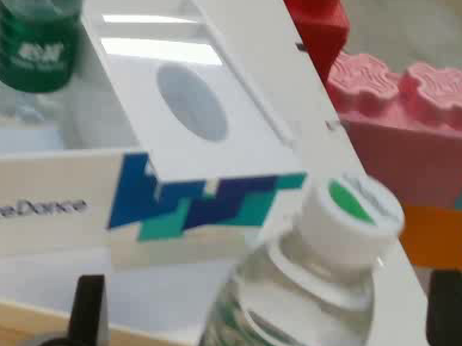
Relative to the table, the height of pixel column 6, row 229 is 2.5 cm.
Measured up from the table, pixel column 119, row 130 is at 6.3 cm.
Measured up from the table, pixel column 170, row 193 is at 6.7 cm.
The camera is 35.0 cm above the table.
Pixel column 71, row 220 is 2.8 cm above the table.
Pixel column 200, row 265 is 0.0 cm above the table.
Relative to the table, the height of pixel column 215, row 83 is 7.6 cm.
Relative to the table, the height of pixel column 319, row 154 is 0.0 cm.
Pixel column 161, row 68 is 7.7 cm above the table.
